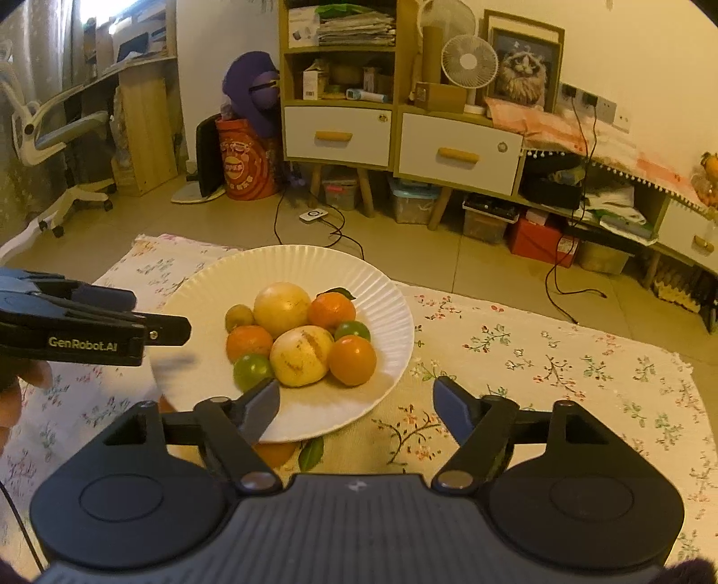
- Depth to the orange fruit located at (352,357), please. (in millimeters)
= 213
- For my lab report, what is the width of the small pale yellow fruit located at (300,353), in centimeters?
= 4.4
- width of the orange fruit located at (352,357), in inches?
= 1.2
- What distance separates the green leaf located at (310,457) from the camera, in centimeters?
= 20.8
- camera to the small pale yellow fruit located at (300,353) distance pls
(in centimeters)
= 22.0
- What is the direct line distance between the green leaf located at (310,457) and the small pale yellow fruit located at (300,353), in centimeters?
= 7.1
